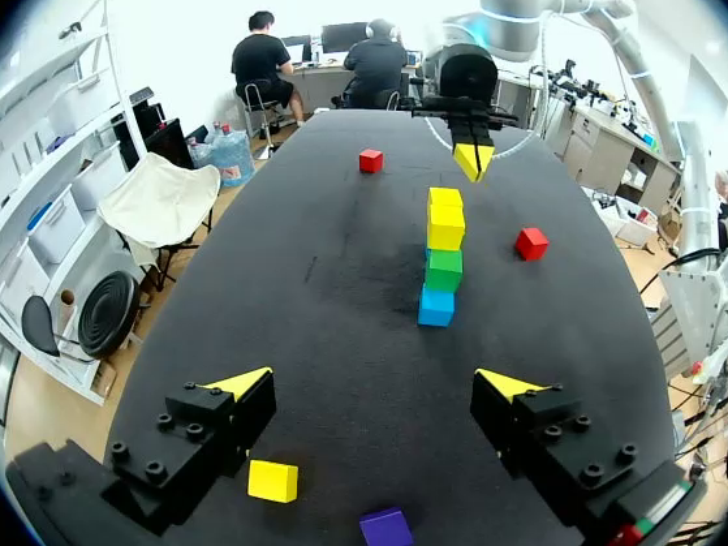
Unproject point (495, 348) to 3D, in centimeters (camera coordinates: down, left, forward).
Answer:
(7.5, -13.0, 24.3)

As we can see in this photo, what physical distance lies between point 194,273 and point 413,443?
33.1cm

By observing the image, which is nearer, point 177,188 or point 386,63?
point 177,188

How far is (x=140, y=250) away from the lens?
0.91m

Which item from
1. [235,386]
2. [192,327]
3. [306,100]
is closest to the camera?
[235,386]

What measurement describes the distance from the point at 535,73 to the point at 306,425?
276.6 centimetres

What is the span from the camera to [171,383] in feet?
0.73

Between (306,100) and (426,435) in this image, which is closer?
(426,435)

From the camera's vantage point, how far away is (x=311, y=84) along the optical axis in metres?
2.25

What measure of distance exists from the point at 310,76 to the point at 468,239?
107.37 inches

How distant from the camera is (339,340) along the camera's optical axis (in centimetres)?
25.9

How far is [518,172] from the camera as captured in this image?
18.52 inches

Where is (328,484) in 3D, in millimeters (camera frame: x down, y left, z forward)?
(169, 30, 171)

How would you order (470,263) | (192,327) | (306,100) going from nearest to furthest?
(192,327), (470,263), (306,100)

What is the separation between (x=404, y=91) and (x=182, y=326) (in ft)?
7.14

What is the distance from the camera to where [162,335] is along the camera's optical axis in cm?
26.0

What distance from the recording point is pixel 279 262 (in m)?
0.33

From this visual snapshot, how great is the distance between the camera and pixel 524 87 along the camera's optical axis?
193.3 cm

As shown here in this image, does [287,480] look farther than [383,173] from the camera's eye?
No

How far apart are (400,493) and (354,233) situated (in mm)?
298

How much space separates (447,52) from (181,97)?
7.821 ft

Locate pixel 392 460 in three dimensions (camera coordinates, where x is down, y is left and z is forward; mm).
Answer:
(151, -22, 183)

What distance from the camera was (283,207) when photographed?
0.40 m
